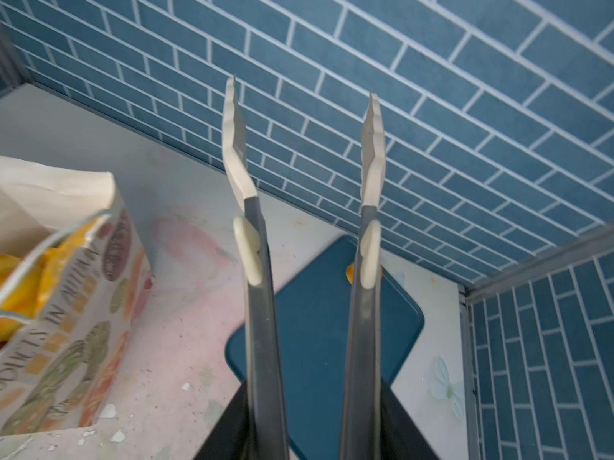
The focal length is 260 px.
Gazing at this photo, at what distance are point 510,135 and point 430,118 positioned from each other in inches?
4.71

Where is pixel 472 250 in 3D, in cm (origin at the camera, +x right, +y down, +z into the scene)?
(39.4, 4.8, 61.2)

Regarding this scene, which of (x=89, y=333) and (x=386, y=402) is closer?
(x=386, y=402)

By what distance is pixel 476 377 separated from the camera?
622 mm

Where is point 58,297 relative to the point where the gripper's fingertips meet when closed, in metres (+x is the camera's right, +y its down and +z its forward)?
(-0.187, -0.007, 0.103)

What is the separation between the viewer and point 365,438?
0.074 meters

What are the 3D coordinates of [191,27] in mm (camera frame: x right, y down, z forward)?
(-193, -316, 449)

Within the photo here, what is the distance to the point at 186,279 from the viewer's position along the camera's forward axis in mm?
487

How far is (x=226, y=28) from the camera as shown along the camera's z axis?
0.433 m

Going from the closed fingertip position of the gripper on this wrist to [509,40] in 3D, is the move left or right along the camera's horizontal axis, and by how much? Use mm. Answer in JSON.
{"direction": "right", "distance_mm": 247}

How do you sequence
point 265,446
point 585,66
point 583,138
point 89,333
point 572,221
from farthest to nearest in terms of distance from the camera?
point 572,221 > point 583,138 > point 585,66 > point 89,333 > point 265,446

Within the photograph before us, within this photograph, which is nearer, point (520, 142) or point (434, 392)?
point (520, 142)

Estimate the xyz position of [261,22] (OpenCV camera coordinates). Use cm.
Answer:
(-6.9, -29.4, 40.9)

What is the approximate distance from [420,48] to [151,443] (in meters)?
0.640

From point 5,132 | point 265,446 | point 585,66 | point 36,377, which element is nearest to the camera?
point 265,446

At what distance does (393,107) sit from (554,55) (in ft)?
0.631

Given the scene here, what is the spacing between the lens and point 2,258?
24.0 cm

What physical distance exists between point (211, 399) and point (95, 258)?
29.0 cm

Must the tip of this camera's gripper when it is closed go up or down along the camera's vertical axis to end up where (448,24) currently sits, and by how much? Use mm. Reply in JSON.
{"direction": "up", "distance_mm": 296}

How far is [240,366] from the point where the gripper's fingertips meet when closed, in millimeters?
400

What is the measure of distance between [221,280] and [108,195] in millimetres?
279

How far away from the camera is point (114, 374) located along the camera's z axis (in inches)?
14.53

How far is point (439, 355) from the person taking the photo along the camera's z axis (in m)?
0.575

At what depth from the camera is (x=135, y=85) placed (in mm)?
570

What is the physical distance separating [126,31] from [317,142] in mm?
392

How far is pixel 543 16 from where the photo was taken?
302 mm

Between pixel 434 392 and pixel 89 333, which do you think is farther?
pixel 434 392
